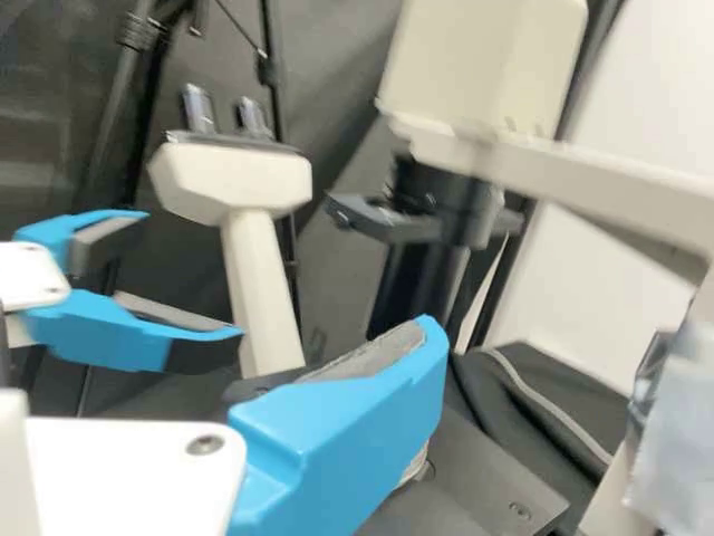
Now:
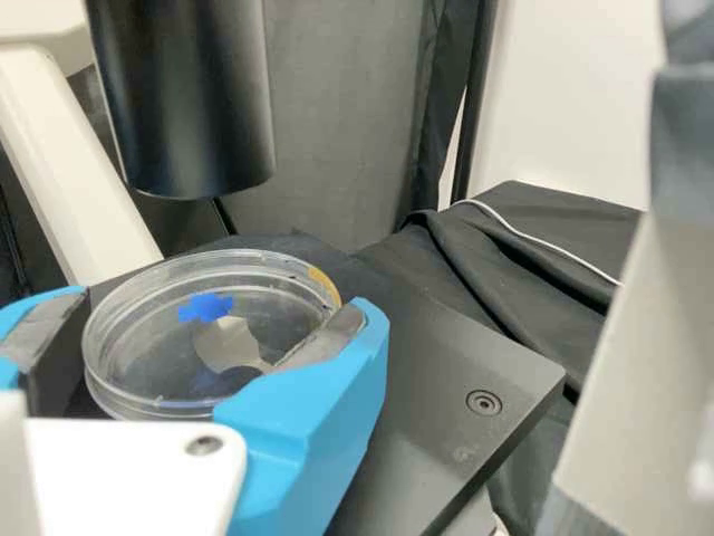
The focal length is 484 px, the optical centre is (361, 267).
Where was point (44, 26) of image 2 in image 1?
[274, 201]
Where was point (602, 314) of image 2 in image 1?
[590, 480]
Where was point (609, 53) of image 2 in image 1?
[621, 262]
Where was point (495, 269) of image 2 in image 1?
[505, 418]
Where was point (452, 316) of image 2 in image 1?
[499, 451]
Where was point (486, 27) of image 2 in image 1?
[525, 216]
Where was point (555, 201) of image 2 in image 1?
[560, 370]
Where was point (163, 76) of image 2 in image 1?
[413, 304]
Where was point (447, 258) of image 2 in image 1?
[466, 398]
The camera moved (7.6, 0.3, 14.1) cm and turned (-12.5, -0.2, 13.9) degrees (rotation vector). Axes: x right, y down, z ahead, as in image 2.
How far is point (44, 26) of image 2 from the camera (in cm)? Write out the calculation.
In image 1: (274, 201)
Lens distortion: small
Without the rotation = (274, 201) rotated by (12.5, 0.2, -13.9) degrees = (244, 114)
Disparity in x = 244 - 44 = 200 px
Pixels from centre = 244 - 361 = -117 px
Depth = (focal length · move right - pixels from centre · move ahead) / disparity = (484 · 7.6 - (-117) · 14.1) / 200 = (3678.4 - (-1649.7)) / 200 = 5328.1 / 200 = 26.6 cm
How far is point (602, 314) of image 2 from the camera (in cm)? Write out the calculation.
In image 1: (590, 480)
Lens distortion: small
Without the rotation = (590, 480) rotated by (12.5, 0.2, -13.9) degrees = (609, 308)
Disparity in x = 609 - 602 = 7 px, too small to triangulate
Depth ≈ 54.3 cm
